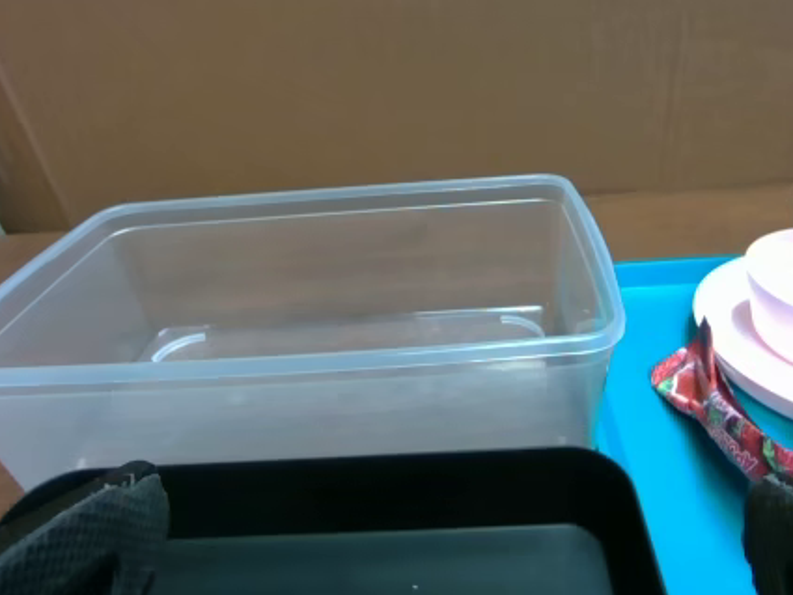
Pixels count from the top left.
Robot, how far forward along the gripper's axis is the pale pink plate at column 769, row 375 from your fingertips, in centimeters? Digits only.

19.6

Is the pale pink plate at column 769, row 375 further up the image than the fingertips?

yes

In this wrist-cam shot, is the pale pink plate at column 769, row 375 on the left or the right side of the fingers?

right

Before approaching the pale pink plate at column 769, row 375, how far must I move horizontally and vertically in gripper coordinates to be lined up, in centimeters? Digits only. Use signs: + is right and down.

(16.6, 11.4)

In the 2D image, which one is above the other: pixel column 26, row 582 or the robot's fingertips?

the robot's fingertips

